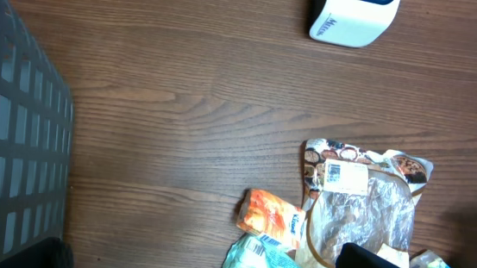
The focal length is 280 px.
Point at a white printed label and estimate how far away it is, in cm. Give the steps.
Pixel: (348, 177)
Opposite edges: (325, 174), (367, 180)
Size in the image = √((367 − 325)² + (180 − 174)²) = 42 px
Actual size ≈ 4.9 cm
Distance from the camera = focal length × actual size ÷ size in the image = 280 × 4.9 ÷ 42 = 32.7 cm
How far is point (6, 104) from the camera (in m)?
0.18
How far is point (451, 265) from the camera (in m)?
0.38
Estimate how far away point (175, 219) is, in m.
0.36
